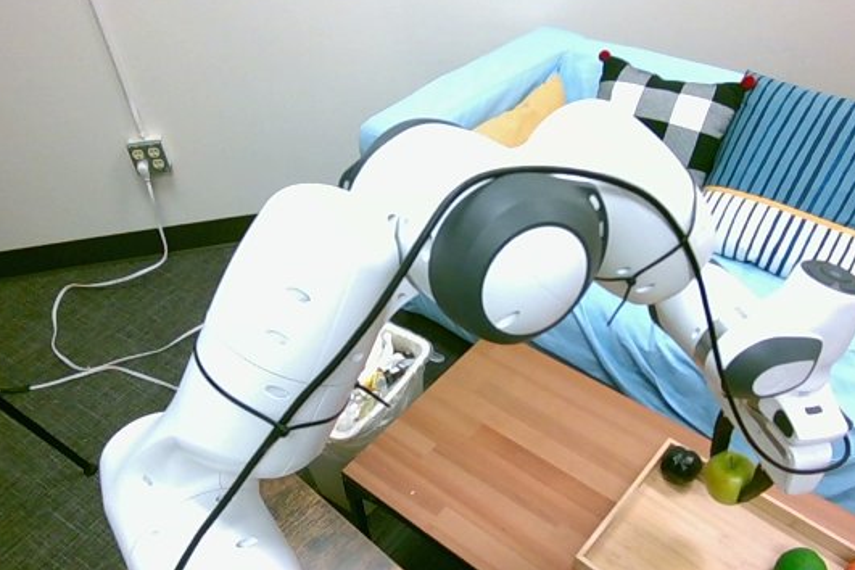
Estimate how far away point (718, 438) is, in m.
0.892
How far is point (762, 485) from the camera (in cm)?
82.0
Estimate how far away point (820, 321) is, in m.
0.644
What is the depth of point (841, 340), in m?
0.666
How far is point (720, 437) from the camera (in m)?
0.887
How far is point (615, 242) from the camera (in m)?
0.465
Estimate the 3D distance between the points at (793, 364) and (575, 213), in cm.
39.1
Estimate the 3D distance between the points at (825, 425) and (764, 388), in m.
0.110
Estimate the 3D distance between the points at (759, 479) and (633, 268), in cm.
46.5
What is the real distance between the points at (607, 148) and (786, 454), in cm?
49.4
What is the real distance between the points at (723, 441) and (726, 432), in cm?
2.0
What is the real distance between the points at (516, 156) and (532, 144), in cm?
4.7
